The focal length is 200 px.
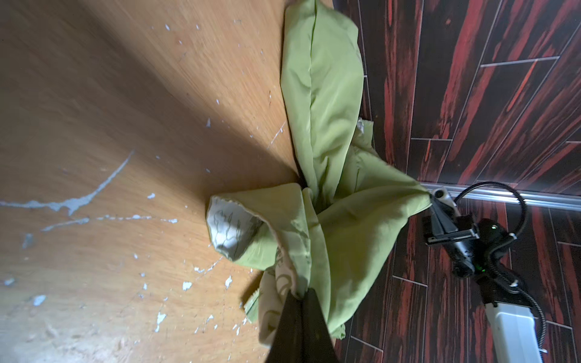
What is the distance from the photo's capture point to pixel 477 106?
0.489 m

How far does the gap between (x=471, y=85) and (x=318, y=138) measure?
410 mm

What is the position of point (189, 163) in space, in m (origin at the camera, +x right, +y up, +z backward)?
(-0.088, 0.016, -0.163)

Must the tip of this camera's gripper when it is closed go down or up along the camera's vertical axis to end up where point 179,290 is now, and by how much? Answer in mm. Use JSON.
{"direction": "down", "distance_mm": 30}

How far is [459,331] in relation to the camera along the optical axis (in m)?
0.628

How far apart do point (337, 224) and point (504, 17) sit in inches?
17.03

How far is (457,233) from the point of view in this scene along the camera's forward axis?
0.409 m

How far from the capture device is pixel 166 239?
15.3 cm

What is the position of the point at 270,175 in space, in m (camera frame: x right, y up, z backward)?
(-0.037, 0.011, -0.261)

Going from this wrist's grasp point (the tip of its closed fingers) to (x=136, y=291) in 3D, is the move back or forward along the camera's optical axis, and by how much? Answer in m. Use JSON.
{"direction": "forward", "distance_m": 0.044}

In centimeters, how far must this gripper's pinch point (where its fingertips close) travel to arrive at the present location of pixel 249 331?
21.1

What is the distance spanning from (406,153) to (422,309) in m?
0.496

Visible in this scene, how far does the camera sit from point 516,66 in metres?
0.394

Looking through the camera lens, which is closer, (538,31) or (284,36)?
(284,36)

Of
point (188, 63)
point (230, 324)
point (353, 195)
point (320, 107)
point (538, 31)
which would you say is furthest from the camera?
point (538, 31)

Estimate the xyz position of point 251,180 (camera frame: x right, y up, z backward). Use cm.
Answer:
(-5.4, 0.5, -23.2)

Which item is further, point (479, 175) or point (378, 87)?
point (479, 175)

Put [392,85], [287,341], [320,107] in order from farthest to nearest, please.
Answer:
1. [392,85]
2. [320,107]
3. [287,341]

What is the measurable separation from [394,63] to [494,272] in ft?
1.523

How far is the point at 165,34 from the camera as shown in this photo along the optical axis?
0.138 metres

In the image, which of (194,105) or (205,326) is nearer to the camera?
(194,105)

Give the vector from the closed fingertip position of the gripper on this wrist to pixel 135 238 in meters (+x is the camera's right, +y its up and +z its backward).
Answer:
(-0.108, 0.018, -0.041)

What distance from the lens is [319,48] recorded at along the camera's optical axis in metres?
0.264

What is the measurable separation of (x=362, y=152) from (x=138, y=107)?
0.329 metres

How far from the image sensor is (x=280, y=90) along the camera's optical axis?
0.263 metres

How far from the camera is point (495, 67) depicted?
408 millimetres

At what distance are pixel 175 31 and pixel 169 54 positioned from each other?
0.017 meters
